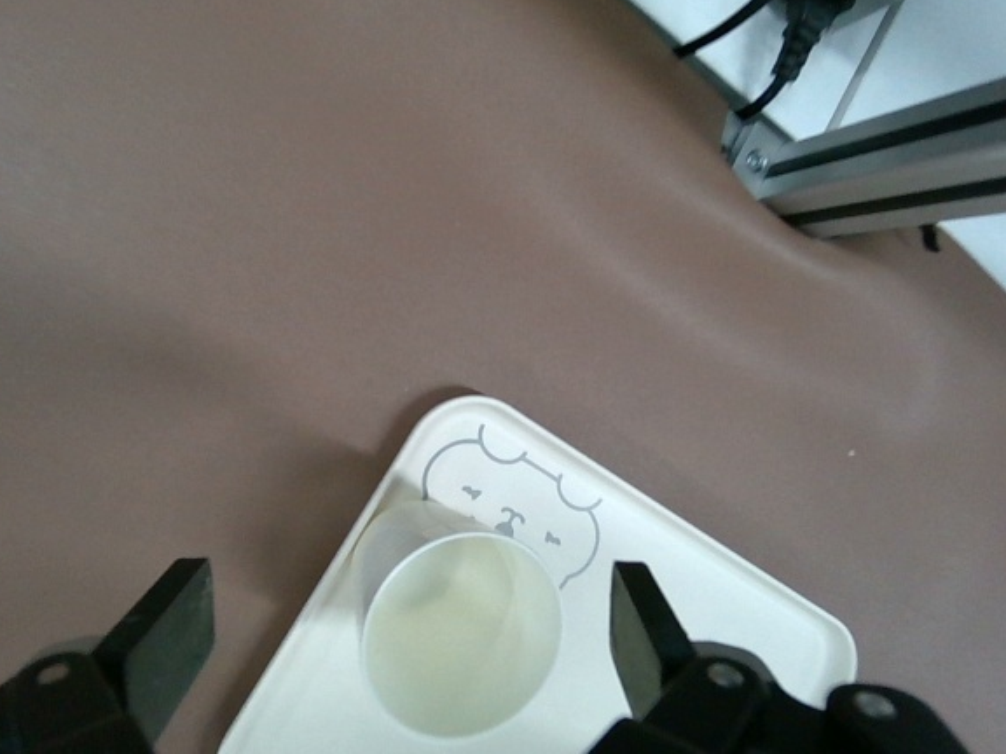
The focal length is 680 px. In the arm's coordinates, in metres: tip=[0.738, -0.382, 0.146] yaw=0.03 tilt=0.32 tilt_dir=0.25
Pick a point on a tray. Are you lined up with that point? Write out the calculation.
Tray: pixel (477, 458)
Where the gripper would land: (329, 474)
Gap right in the image ≈ 0.070 m
Gap up in the image ≈ 0.004 m
Image right, in the arm's axes = (cos(yaw), sin(yaw)) = (cos(0.03), sin(0.03)) = (1.000, 0.030)
Image up, in the arm's axes = (-sin(yaw), cos(yaw)) = (-0.030, 1.000)
Move = gap right × image right + gap up × image up = 0.070 × (1.000, 0.030) + 0.004 × (-0.030, 1.000) = (0.070, 0.006) m
Goal = tip + move = (0.738, -0.382) + (0.070, 0.006) = (0.808, -0.376) m
Distance to move = √(0.070² + 0.006²) = 0.070 m
Lined up (within 0.02 m)? 0.070 ≥ 0.02, so no
